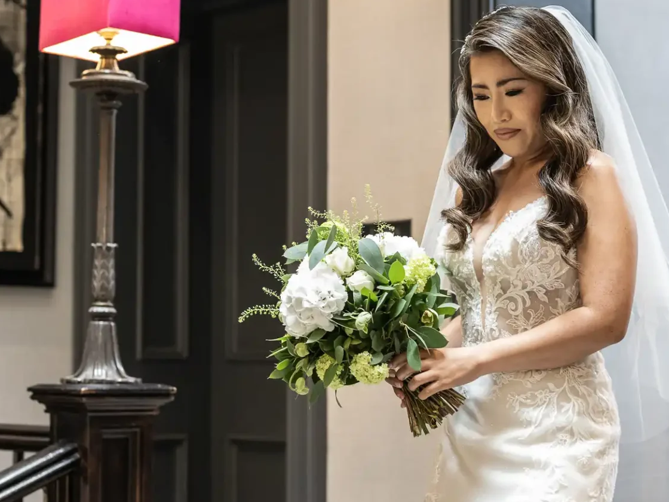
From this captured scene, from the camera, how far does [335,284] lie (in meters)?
2.41

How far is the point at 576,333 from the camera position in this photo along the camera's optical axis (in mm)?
2497

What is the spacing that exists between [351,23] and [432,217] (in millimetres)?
1370

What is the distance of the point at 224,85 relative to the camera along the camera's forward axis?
214 inches

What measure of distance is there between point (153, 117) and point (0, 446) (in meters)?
2.09

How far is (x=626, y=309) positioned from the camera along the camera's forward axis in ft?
8.28

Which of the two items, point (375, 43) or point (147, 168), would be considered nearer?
point (375, 43)

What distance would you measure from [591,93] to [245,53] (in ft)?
9.18

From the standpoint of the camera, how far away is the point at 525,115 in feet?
8.66

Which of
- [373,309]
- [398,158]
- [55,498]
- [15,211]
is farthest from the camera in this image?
[15,211]

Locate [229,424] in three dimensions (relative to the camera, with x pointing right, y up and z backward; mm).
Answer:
(-436, -719, -5358)

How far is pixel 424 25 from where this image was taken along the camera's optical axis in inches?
156

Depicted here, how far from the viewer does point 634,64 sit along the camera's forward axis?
4169 mm

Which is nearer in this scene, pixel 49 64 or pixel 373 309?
pixel 373 309

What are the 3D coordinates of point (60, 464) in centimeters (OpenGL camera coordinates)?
(-69, -54, -328)

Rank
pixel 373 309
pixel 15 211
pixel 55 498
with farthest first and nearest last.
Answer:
pixel 15 211, pixel 55 498, pixel 373 309

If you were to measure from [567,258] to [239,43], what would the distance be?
308 centimetres

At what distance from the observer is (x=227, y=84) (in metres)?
5.43

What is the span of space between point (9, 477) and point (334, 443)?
1.23m

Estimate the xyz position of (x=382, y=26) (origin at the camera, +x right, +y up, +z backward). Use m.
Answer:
(0.15, 0.71, -4.09)

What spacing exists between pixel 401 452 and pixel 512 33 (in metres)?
1.68

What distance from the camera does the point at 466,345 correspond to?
2.75 metres

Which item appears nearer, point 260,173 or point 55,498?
point 55,498
